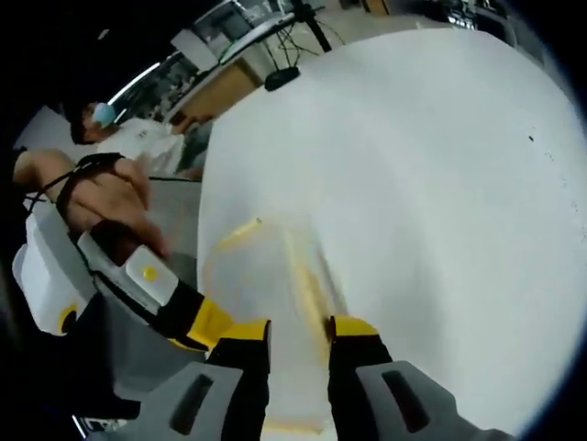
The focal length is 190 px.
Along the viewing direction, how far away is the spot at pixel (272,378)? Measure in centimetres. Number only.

17.8

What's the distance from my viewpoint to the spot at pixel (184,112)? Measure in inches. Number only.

61.3

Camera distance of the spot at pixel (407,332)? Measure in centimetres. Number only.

13.8

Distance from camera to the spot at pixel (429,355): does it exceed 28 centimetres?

No

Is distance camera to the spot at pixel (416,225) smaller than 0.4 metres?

Yes

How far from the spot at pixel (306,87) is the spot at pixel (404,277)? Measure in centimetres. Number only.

39.9

